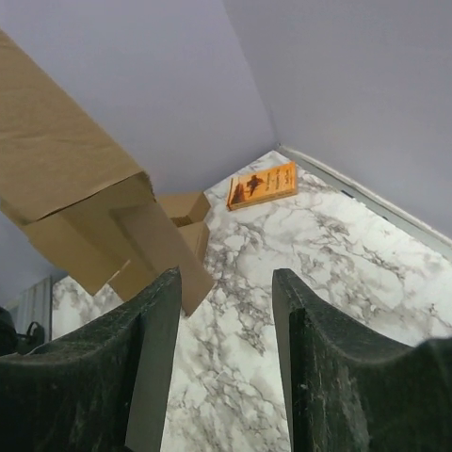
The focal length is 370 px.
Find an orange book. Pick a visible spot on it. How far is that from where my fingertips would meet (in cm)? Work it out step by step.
Where the fingertips would meet: pixel (226, 273), depth ≈ 14.9 cm
Orange book: pixel (272, 184), depth ≈ 88.9 cm
Ahead = object depth - fingertip depth = 88.9 - 14.9 = 74.0 cm
Right of the fingertips ≈ 7.6 cm
Down from the fingertips ≈ -12.3 cm
Straight-line distance = √(ahead² + right² + down²) = √(74.0² + 7.6² + (-12.3)²) = 75.4 cm
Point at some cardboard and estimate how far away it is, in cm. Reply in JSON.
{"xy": [186, 209], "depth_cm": 89.0}
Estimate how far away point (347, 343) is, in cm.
7.4
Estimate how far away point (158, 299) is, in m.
0.11
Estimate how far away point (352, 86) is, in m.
0.63
